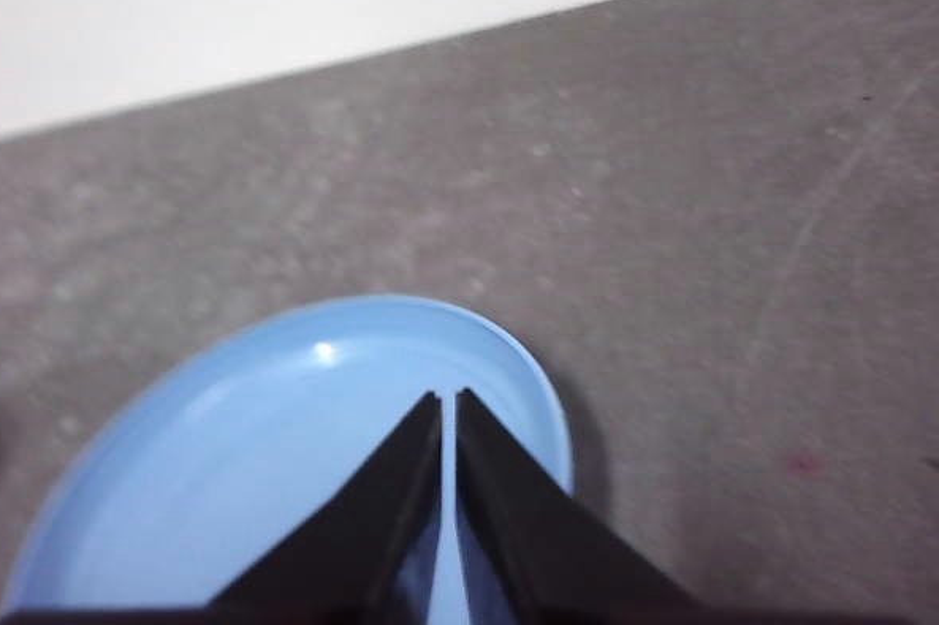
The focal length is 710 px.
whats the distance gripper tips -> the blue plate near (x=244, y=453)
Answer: 0.210 m
